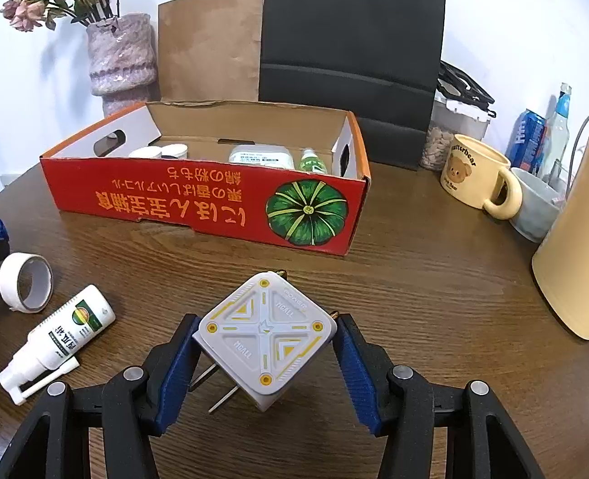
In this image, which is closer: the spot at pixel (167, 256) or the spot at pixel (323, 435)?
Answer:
spot at pixel (323, 435)
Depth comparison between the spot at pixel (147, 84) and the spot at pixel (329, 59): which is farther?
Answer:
spot at pixel (147, 84)
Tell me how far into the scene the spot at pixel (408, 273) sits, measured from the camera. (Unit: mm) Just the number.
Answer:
216
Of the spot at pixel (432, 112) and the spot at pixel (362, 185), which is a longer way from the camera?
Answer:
spot at pixel (432, 112)
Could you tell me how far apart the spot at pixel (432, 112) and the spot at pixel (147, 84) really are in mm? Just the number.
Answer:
478
